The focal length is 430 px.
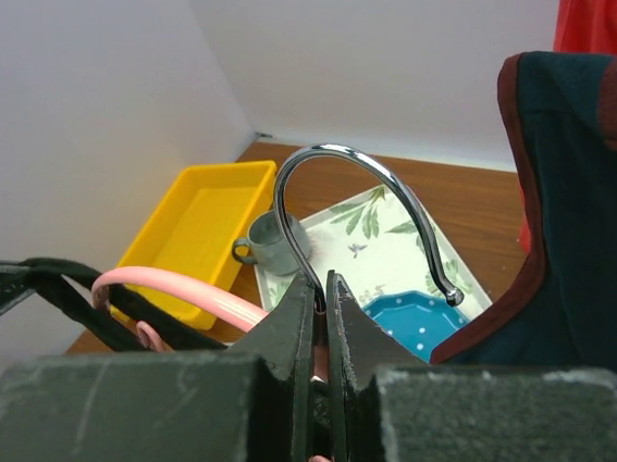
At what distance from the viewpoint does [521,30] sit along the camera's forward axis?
584 millimetres

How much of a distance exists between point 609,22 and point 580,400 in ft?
1.250

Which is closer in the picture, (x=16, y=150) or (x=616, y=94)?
(x=616, y=94)

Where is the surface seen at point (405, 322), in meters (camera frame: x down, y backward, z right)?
(0.126, -0.586, 0.134)

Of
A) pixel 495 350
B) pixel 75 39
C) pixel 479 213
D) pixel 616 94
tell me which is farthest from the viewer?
pixel 75 39

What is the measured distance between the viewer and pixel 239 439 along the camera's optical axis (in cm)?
3.3

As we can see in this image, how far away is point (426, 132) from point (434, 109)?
0.058 m

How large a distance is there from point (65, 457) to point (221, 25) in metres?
0.990

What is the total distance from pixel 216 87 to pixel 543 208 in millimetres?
906

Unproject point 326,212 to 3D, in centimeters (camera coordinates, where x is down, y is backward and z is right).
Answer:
(-3.4, -79.2, 3.5)

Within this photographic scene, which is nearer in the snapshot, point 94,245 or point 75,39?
point 75,39

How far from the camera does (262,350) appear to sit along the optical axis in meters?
0.081

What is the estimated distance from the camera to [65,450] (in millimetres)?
31

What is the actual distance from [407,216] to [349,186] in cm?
15.7

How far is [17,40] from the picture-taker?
2.253 feet

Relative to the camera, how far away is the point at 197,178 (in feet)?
3.231

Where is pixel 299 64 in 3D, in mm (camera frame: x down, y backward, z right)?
(-335, -860, -17)

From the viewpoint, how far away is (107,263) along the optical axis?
2.894 feet

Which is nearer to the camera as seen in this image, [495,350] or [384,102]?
[495,350]

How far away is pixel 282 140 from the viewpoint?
106.1 centimetres

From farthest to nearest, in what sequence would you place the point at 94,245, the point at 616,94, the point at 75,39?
the point at 94,245, the point at 75,39, the point at 616,94

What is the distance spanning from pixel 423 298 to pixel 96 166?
0.650 m

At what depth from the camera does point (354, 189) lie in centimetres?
83.1
